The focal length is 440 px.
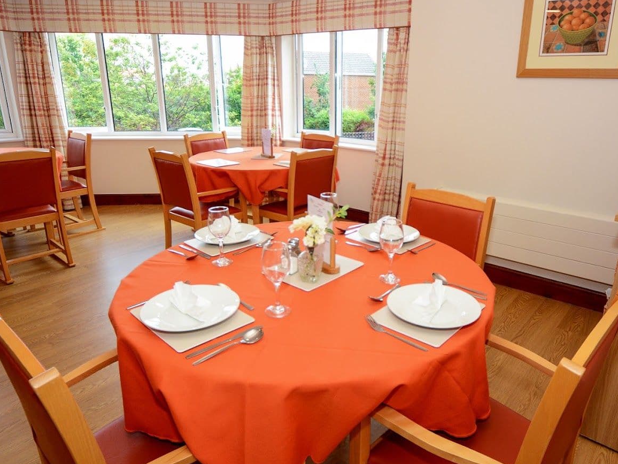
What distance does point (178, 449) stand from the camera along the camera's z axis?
1032mm

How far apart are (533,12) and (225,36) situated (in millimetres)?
3611

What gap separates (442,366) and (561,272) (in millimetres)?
2077

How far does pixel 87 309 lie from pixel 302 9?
348 centimetres

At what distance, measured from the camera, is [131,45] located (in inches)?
199

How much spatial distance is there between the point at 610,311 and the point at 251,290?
0.96 metres

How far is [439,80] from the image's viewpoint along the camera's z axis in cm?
304

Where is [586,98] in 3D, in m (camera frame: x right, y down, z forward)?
(1.60, -0.77, 2.48)

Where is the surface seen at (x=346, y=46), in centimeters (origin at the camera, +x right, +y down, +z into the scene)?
(40, -194, 456)

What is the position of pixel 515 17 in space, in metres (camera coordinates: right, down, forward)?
(1.26, -1.31, 2.63)

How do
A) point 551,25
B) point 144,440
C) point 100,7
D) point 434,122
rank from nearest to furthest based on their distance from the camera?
point 144,440, point 551,25, point 434,122, point 100,7

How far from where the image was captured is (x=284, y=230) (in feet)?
6.31

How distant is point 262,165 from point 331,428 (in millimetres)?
2700

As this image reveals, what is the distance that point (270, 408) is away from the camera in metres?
0.99

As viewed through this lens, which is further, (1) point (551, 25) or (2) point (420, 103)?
(2) point (420, 103)

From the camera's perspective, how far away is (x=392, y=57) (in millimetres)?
3899

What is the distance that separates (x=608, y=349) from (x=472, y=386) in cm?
33

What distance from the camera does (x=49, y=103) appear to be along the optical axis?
4776 mm

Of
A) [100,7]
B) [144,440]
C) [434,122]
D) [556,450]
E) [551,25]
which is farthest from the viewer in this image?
[100,7]

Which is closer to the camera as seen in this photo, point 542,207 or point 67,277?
point 542,207

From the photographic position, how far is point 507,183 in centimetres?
289

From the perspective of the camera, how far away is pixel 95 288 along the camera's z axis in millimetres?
3164

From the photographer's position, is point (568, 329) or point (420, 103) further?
point (420, 103)
